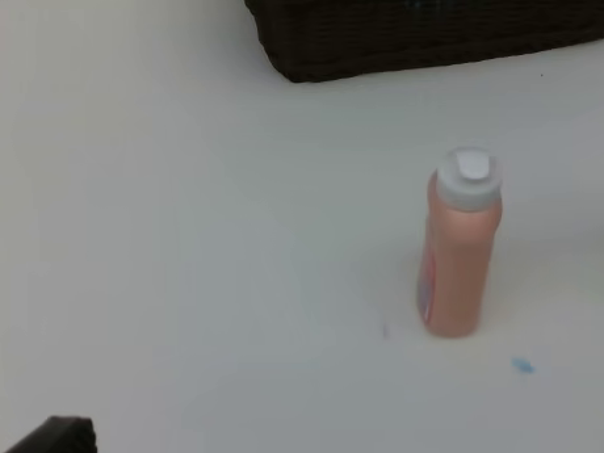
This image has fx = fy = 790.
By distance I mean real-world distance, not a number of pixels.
Find the distance between the spot at 96,125 and the spot at 233,437. Round it.
Just about 24 cm.
I'm checking: the spot at 511,229 further than 100 cm from the camera?
no
Please tell me the depth of the spot at 542,105 as seen from the camera. Round it.
The depth is 53 cm.
Give the depth of the spot at 582,40 relative to the camera. Round it.
Roughly 55 cm.
distance camera the spot at 377,137
Round it.
Looks like 51 cm.
Straight-line distance, the spot at 582,40 to the spot at 483,138? Round it.
~11 cm
